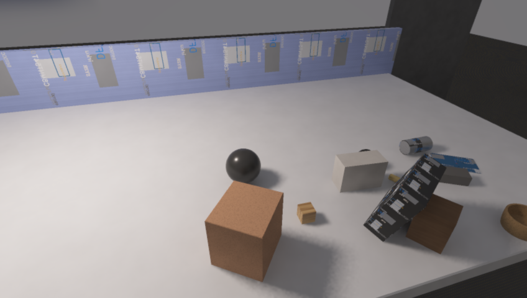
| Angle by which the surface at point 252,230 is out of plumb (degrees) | 89 |
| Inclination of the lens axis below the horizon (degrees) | 33 |
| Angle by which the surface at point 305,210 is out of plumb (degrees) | 89 |
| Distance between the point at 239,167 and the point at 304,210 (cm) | 14 |
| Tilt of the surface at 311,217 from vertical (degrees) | 0 |
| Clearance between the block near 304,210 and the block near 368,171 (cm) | 8 |
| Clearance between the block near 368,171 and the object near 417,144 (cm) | 12 |
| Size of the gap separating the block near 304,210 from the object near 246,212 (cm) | 4 |
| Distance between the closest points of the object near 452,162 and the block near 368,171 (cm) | 15 |
